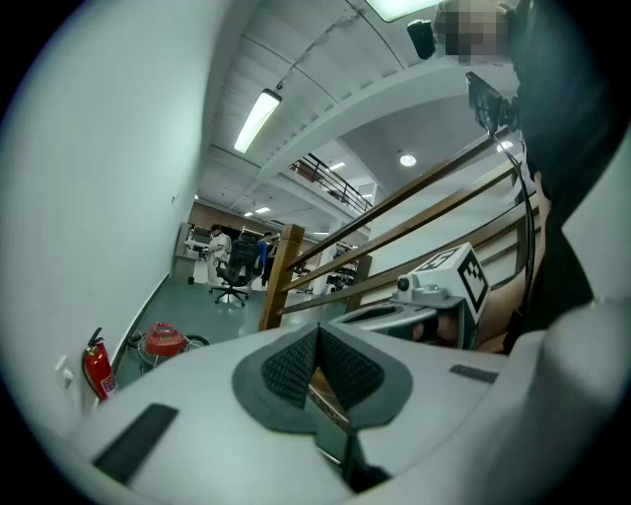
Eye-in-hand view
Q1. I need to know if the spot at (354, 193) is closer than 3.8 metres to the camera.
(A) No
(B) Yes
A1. (A)

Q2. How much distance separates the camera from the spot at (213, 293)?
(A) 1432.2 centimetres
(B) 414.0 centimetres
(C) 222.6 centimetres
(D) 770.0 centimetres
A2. (C)

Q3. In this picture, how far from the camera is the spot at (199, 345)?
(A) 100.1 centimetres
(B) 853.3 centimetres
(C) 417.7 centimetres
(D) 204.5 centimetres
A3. (A)

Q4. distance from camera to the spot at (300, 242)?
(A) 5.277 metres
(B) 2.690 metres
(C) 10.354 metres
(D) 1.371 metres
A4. (D)

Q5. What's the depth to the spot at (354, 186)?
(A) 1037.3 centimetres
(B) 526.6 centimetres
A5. (B)

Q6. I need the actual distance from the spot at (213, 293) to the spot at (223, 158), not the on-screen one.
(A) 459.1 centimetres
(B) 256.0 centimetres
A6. (B)

